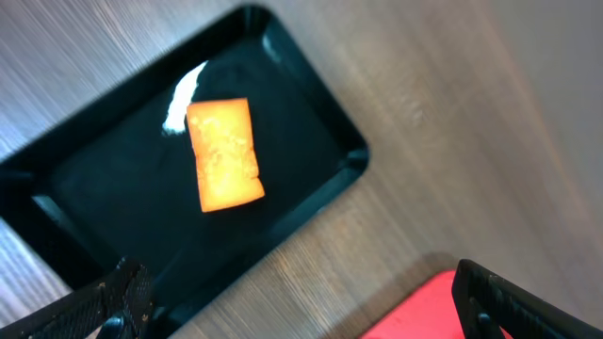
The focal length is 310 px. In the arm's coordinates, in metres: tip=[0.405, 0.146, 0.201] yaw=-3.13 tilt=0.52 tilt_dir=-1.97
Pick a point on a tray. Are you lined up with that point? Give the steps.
Tray: pixel (99, 202)
Spot straight below the gripper: (252, 208)
Offset right in the picture ≈ -0.135 m
Offset up in the picture ≈ 0.007 m
Picture right, in the arm's axes = (cos(yaw), sin(yaw)) = (cos(-3.13), sin(-3.13)) = (-1.000, -0.012)
Picture up, in the arm's axes = (-sin(yaw), cos(yaw)) = (0.012, -1.000)
Move = offset right · picture right + offset up · picture up = -0.135 · (-1.000, -0.012) + 0.007 · (0.012, -1.000) = (0.135, -0.005) m
New position = tip + move = (0.405, 0.146) + (0.135, -0.005) = (0.540, 0.141) m
Distance to move = √(0.135² + (-0.005)²) = 0.135 m
Lined up (within 0.02 m)? 0.135 ≥ 0.02, so no
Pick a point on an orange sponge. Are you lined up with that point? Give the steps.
Orange sponge: pixel (219, 119)
Spot straight below the gripper: (252, 208)
Offset right in the picture ≈ -0.032 m
Offset up in the picture ≈ 0.079 m
Picture right, in the arm's axes = (cos(yaw), sin(yaw)) = (cos(-3.13), sin(-3.13)) = (-1.000, -0.012)
Picture up, in the arm's axes = (-sin(yaw), cos(yaw)) = (0.012, -1.000)
Move = offset right · picture right + offset up · picture up = -0.032 · (-1.000, -0.012) + 0.079 · (0.012, -1.000) = (0.033, -0.079) m
New position = tip + move = (0.405, 0.146) + (0.033, -0.079) = (0.438, 0.067) m
Distance to move = √(0.033² + (-0.079)²) = 0.086 m
Lined up (within 0.02 m)? 0.086 ≥ 0.02, so no
